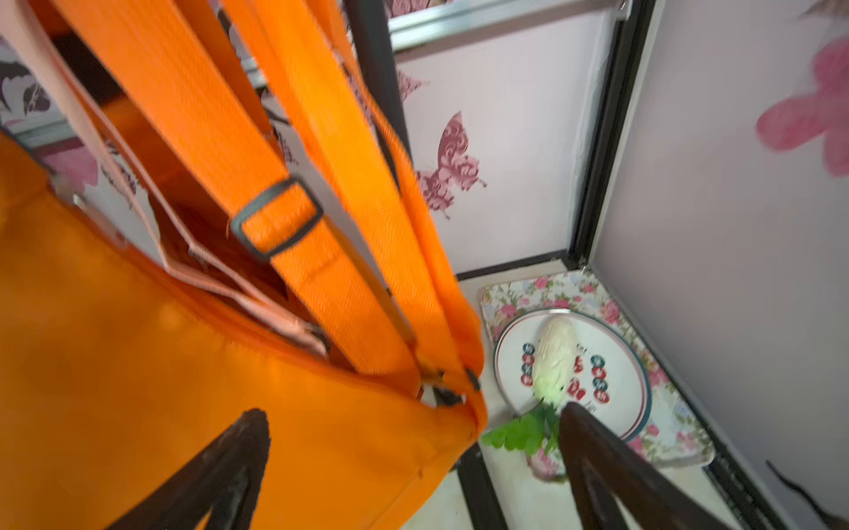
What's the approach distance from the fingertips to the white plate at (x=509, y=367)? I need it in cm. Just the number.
28.8
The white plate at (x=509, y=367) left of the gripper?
no
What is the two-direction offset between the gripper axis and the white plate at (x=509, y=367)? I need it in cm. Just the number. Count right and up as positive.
15.0, -27.4
